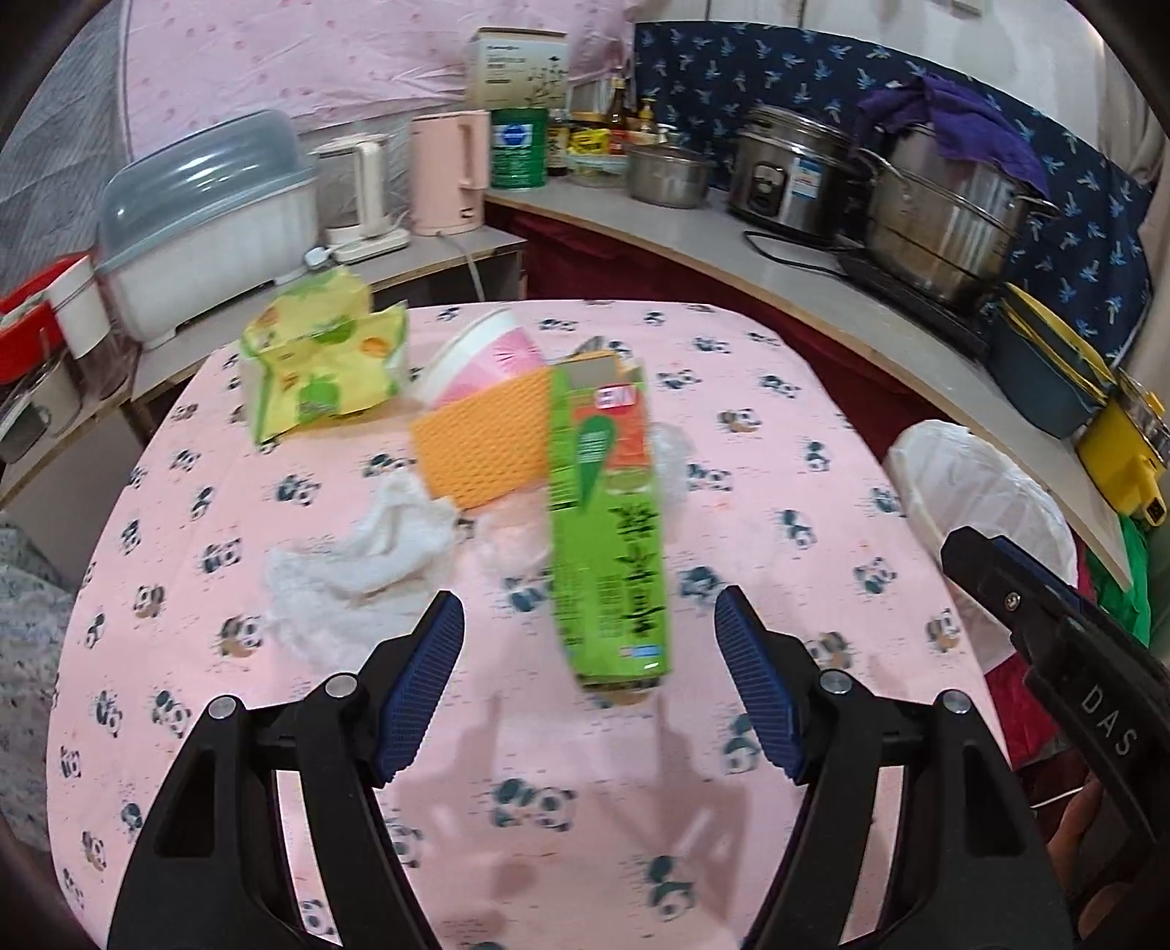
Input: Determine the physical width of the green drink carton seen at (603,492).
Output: The physical width of the green drink carton seen at (603,492) comes out to 5.4 centimetres.
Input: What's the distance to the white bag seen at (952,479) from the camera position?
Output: The white bag seen at (952,479) sits 38.9 centimetres from the camera.
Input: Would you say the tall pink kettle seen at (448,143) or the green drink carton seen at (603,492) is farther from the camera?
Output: Comparing the tall pink kettle seen at (448,143) with the green drink carton seen at (603,492), the object at greater depth is the tall pink kettle.
